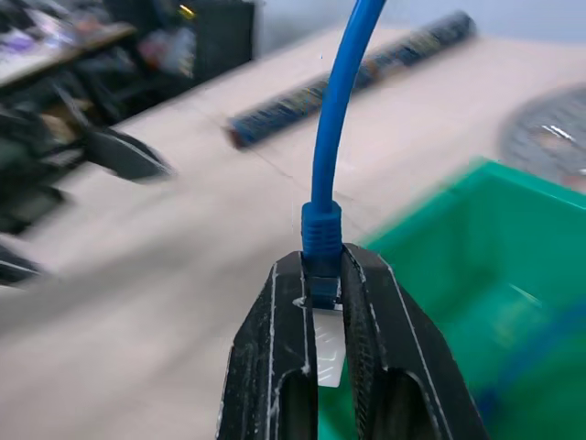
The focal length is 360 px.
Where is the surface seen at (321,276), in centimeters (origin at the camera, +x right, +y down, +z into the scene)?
(0.9, 1.5, 9.5)

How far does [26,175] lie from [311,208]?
17.7cm

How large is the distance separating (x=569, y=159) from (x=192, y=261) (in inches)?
12.80

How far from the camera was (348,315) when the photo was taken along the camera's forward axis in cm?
8.0

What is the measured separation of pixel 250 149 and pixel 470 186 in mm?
325

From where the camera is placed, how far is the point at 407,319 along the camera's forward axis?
0.066 meters

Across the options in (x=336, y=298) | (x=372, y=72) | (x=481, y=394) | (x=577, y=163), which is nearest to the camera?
(x=336, y=298)

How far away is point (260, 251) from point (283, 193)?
0.082m

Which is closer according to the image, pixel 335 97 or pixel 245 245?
pixel 335 97

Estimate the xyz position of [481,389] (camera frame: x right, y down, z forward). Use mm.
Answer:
(96, 84, 177)

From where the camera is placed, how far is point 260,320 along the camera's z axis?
70 mm

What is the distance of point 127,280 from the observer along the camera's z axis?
32.9 centimetres

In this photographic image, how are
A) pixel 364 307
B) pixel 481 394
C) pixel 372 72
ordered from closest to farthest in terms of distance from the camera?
pixel 364 307
pixel 481 394
pixel 372 72

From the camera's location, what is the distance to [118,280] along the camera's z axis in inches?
13.05

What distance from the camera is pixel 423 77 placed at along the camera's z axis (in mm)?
496

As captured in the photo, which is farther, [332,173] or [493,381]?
[493,381]

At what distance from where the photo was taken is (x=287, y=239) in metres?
0.314

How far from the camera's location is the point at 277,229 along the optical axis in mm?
328

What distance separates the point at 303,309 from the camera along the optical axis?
0.070 meters

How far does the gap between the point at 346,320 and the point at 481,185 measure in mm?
141

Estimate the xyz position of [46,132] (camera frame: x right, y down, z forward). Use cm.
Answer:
(-13.3, -4.8, 19.7)

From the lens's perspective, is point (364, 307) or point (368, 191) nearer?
point (364, 307)
